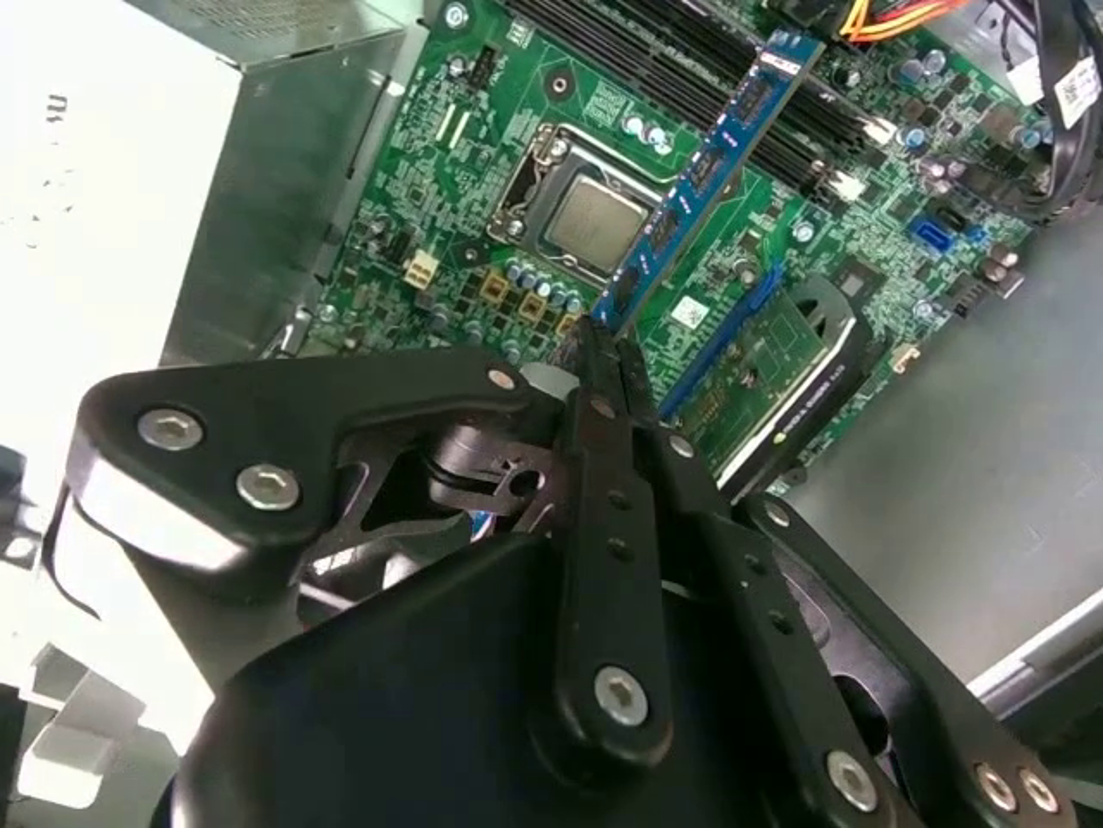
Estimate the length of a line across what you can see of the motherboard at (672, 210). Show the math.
Actual size: about 25.0 cm
Opposite edges: (394, 117), (971, 310)
Size in the image = sqrt((971 - 394)^2 + (310 - 117)^2) = 608 px
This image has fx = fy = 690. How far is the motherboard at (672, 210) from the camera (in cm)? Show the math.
Depth = focal length * actual size / size in the image = 690 * 25.0 / 608 = 28.4 cm
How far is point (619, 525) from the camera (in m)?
0.092
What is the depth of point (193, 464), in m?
0.072
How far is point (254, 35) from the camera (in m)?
0.144
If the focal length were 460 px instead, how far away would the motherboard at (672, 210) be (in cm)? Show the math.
Depth = focal length * actual size / size in the image = 460 * 25.0 / 608 = 18.9 cm
